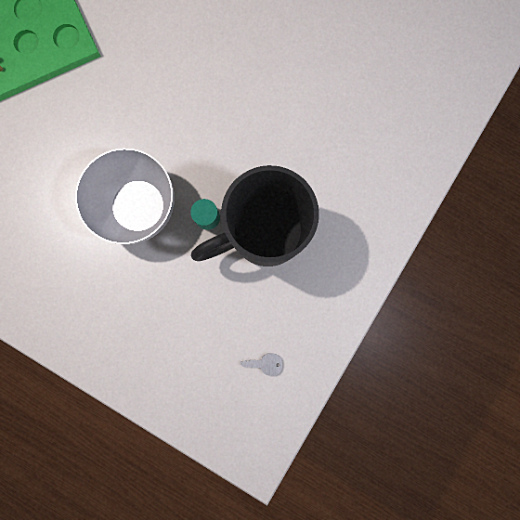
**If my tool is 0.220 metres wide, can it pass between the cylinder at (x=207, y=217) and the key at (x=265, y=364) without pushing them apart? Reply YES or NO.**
NO

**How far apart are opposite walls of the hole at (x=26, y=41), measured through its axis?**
0.028 metres

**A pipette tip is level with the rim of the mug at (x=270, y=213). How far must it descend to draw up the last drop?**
0.096 metres

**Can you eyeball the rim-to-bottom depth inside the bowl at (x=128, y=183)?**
0.049 metres

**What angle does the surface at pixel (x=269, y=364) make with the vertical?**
90°

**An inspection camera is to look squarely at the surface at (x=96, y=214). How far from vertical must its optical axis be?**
66°

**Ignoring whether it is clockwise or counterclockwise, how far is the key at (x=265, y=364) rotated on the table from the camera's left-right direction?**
3°

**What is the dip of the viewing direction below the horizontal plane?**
86°

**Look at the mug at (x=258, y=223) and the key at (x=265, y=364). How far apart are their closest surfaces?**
0.093 metres

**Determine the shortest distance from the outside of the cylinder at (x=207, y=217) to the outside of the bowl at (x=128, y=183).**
0.018 metres

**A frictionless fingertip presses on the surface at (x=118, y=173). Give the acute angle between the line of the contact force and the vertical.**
60°

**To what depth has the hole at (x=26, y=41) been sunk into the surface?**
0.006 metres

